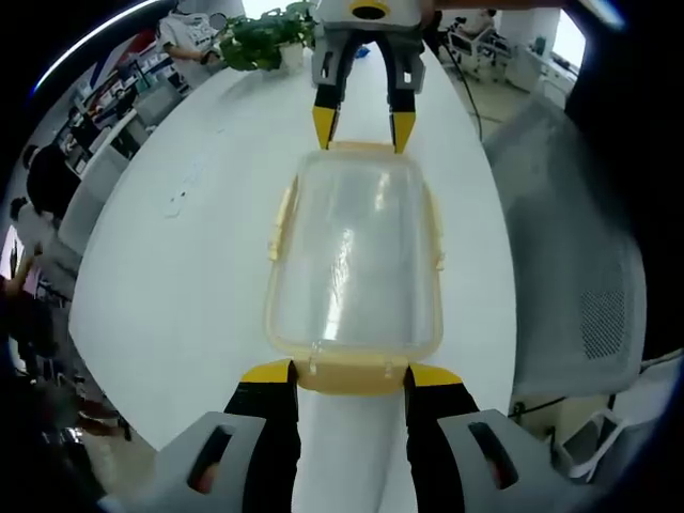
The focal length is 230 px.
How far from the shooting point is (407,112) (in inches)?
6.60

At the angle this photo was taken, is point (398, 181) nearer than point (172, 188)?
Yes

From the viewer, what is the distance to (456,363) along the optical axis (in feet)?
0.71

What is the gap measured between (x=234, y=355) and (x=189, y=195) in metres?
0.33

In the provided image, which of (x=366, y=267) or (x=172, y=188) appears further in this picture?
(x=172, y=188)

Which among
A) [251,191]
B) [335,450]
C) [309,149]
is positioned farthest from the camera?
[309,149]

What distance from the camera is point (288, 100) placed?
0.47 m

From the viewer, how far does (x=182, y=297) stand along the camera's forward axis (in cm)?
27.5

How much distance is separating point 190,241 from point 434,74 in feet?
2.58

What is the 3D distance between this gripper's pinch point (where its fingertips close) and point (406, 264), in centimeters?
11.7

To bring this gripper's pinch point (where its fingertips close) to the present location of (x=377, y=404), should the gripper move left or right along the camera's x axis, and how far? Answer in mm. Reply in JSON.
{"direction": "right", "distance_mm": 34}

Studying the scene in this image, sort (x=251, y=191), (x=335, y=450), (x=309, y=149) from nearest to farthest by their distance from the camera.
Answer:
1. (x=335, y=450)
2. (x=251, y=191)
3. (x=309, y=149)

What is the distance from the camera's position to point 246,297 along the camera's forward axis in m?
0.27

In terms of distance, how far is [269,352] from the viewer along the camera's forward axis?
0.24 metres

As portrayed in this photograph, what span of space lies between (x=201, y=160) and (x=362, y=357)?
0.53 meters

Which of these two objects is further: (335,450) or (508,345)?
(508,345)

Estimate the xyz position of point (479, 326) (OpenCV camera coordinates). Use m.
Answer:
(0.156, 0.083, 0.230)

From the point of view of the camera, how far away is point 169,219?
13.57 inches

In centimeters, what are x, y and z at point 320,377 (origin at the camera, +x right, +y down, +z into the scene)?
(-1.5, 6.4, 10.7)

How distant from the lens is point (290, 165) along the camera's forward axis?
0.36m

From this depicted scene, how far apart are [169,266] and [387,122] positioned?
486mm

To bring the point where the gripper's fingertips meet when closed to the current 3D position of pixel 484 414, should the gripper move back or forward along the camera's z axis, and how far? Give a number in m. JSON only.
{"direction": "back", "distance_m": 0.073}

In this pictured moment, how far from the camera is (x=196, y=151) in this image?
16.96 inches

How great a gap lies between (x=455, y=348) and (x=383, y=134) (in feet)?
1.20

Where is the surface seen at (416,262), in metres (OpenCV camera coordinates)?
(0.066, 0.006, 0.217)

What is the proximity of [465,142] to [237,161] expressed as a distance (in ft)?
1.46

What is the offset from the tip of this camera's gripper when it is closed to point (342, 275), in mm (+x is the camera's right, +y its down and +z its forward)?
(-4, -33, 91)
